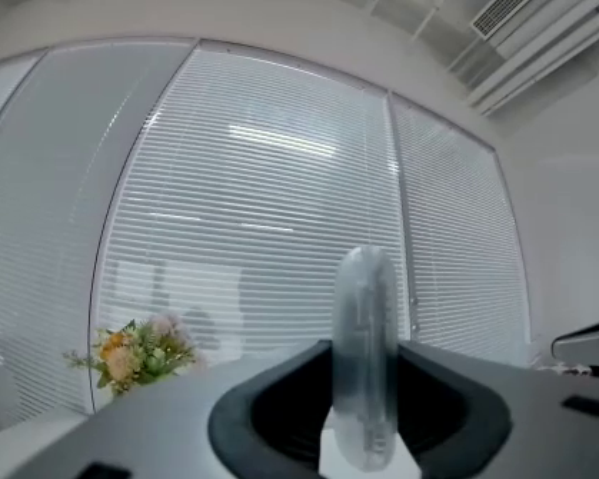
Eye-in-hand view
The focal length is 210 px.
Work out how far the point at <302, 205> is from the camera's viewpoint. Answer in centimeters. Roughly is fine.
Roughly 73 centimeters.
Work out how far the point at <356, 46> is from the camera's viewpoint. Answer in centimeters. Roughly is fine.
Roughly 104 centimeters.
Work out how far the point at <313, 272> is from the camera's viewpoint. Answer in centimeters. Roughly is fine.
Roughly 68 centimeters.
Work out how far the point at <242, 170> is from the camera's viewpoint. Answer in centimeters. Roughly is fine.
Roughly 72 centimeters.
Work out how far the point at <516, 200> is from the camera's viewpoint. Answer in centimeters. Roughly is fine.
Roughly 102 centimeters.
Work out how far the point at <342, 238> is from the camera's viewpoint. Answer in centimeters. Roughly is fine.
Roughly 73 centimeters.
